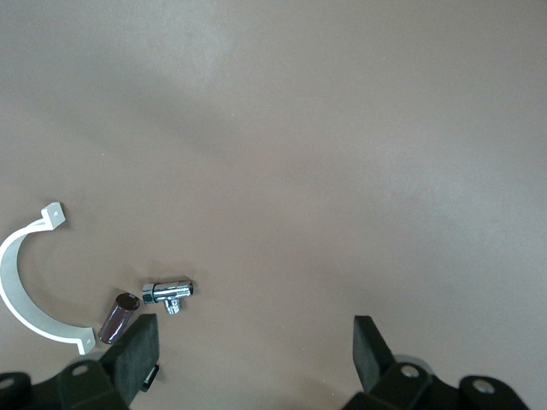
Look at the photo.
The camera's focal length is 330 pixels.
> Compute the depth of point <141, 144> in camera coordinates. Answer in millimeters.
364
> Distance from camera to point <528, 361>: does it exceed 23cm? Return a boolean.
True
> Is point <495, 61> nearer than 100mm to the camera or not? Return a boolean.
False
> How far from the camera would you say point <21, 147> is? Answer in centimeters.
37.0
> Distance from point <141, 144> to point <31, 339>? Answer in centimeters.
32.1
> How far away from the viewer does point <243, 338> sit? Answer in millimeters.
433
